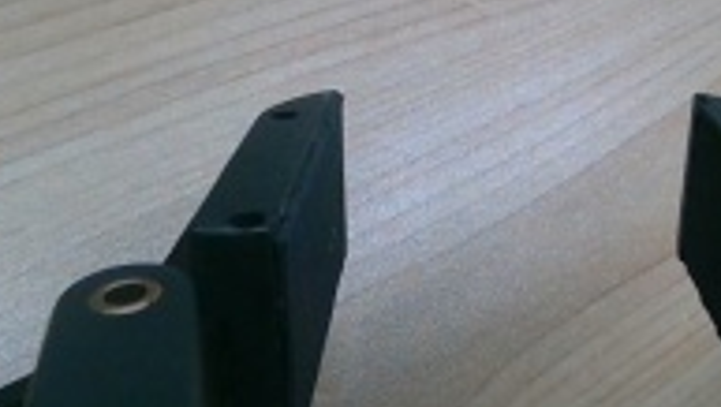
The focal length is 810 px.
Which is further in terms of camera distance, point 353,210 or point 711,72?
point 711,72

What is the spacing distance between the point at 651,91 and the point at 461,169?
4.6 centimetres

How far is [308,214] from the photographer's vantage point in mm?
82

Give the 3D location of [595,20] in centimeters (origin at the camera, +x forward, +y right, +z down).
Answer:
(16.6, 5.0, -3.9)

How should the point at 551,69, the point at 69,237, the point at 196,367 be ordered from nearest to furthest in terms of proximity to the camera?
the point at 196,367 → the point at 69,237 → the point at 551,69

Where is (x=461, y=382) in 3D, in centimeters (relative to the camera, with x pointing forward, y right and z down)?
(12.4, 1.5, 2.6)

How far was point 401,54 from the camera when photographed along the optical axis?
15.4cm

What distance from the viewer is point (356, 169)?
14.0 cm

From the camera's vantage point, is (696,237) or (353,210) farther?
(353,210)

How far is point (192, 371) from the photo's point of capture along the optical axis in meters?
0.061

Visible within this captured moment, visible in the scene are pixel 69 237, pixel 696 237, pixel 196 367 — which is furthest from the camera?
pixel 69 237

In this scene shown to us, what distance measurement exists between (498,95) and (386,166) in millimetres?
28

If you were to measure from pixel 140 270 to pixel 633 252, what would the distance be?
0.093 meters

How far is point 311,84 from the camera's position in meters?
0.148

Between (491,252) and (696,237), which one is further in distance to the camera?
(491,252)

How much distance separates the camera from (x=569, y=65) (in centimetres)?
15.8

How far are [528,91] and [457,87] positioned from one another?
1.4 centimetres

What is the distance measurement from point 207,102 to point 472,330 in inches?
2.34

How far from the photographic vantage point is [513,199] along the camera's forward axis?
0.462 feet

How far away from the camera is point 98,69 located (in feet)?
0.471

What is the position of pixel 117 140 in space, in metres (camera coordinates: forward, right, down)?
(0.137, -0.039, -0.011)

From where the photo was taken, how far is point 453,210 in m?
0.138
